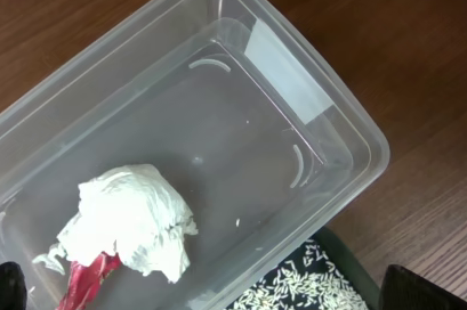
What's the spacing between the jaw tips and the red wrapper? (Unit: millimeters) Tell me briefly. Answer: About 237 millimeters straight-line.
